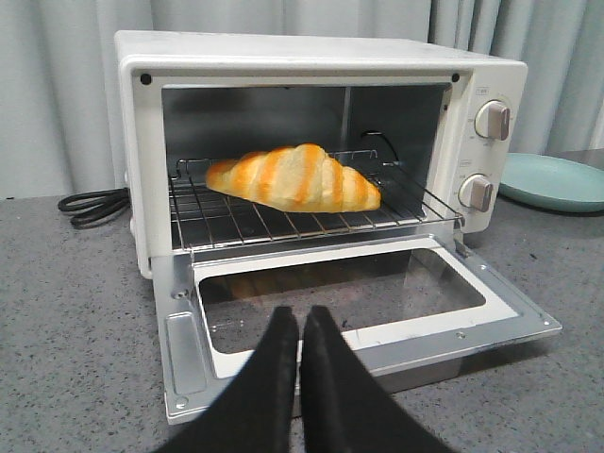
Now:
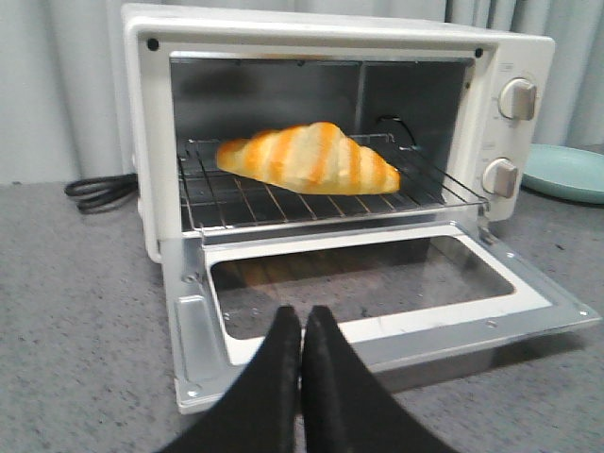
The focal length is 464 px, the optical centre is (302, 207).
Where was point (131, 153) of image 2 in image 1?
[124, 171]
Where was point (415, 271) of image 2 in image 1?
[396, 282]
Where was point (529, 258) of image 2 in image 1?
[503, 267]
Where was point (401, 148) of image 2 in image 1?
[384, 164]
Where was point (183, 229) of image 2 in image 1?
[173, 247]
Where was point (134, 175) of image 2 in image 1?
[126, 189]
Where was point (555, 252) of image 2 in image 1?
[528, 261]
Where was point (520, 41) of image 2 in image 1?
[495, 67]
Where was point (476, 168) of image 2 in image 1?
[453, 184]
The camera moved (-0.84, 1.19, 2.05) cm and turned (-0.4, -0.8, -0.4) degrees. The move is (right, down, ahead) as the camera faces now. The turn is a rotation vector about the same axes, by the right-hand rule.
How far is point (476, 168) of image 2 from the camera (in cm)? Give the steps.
In image 1: (453, 184)
Lens distortion: small
With the camera's turn undone = (453, 184) rotated by (0.4, 0.8, 0.4) degrees = (460, 182)
Disparity in x = 460 - 476 = -16 px
Pixels from centre = 460 - 302 = 158 px
Depth = (focal length * move right - pixels from centre * move ahead) / disparity = (464 * (-0.84) - 158 * 2.05) / (-16) = (-389.76 - 323.9) / (-16) = -713.66 / (-16) = 44.6 cm
